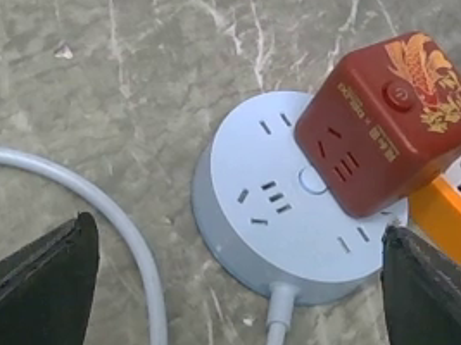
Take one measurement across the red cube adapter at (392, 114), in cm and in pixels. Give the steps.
Physical span ≈ 7.5 cm
Opposite edges: (318, 170), (455, 68)
Span in the image = sqrt((455 - 318)^2 + (170 - 68)^2) = 171 px
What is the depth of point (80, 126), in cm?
31.6
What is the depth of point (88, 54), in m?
0.339
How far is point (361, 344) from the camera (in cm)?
31.2
